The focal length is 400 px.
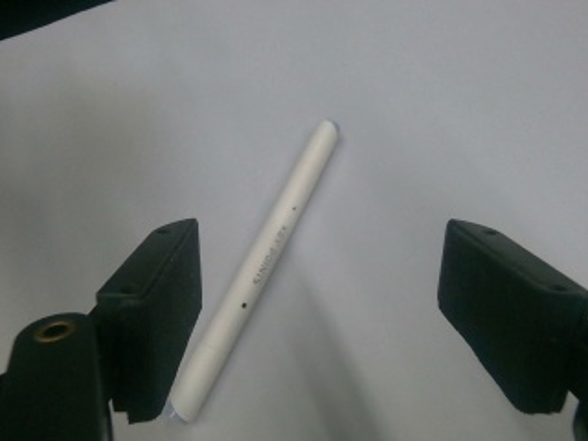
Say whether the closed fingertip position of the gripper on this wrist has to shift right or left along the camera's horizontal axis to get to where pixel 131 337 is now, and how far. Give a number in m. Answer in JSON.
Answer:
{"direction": "left", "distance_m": 0.031}

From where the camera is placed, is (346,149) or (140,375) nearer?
(140,375)

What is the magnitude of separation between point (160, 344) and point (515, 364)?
0.216 ft

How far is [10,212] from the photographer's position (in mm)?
199

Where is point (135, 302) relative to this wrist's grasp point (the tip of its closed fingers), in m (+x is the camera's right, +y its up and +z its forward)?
(-0.030, -0.007, -0.048)

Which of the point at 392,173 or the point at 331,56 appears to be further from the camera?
the point at 331,56

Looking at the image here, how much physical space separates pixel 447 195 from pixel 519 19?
5.30 inches

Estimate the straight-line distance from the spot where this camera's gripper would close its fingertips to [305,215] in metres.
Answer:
0.078

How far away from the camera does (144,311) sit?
2.57 inches

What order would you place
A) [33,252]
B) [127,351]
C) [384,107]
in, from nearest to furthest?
[127,351]
[33,252]
[384,107]

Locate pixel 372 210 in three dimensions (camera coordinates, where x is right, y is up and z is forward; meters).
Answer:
(0.036, 0.005, 0.189)

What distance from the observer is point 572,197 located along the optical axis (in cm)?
18.7

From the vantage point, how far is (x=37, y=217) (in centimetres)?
19.7

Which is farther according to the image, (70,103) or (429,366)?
(70,103)

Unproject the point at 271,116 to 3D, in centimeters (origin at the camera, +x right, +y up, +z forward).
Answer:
(-1.3, 5.7, 21.8)

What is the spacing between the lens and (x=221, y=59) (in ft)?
0.791

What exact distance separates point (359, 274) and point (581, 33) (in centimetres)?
19.6

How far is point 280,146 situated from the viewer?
8.23 inches

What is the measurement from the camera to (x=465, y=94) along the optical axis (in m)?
0.218

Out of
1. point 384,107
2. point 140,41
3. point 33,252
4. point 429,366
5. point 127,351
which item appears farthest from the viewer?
point 140,41

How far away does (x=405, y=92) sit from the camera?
0.725 feet

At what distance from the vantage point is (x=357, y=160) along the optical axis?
202mm

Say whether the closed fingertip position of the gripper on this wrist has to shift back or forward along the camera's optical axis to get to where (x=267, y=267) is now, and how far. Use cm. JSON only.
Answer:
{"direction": "forward", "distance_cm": 5.8}

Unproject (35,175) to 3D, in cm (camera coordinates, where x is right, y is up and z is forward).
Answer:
(-14.0, 2.4, 20.9)

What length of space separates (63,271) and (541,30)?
0.954 ft

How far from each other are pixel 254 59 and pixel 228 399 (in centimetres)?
18.7

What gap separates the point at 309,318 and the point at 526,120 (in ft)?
0.494
